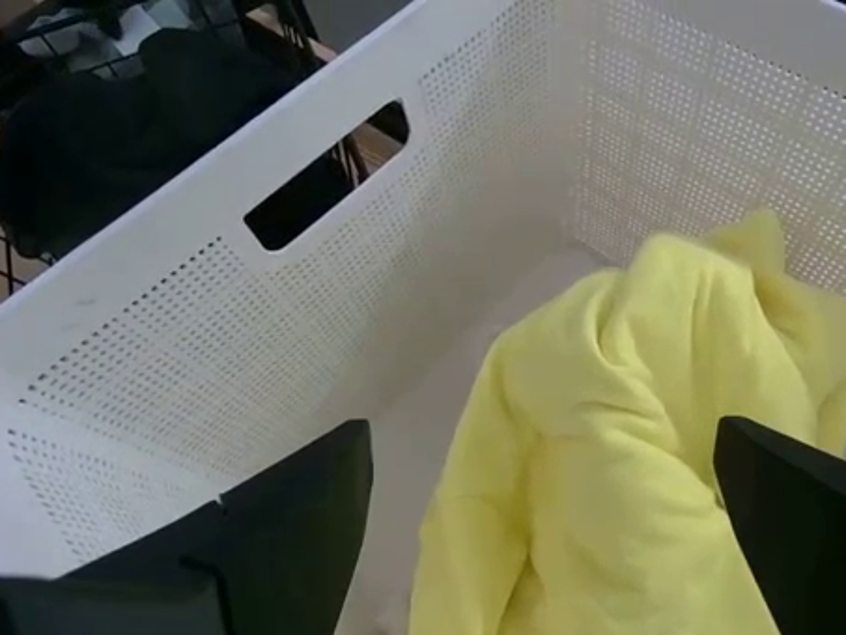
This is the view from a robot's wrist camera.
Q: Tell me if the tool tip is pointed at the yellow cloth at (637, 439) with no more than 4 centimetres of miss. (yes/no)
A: no
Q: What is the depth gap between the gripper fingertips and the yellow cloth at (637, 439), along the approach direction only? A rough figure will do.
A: about 9 centimetres
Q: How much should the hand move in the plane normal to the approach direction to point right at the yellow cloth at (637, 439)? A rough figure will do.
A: right by 4 centimetres; down by 5 centimetres
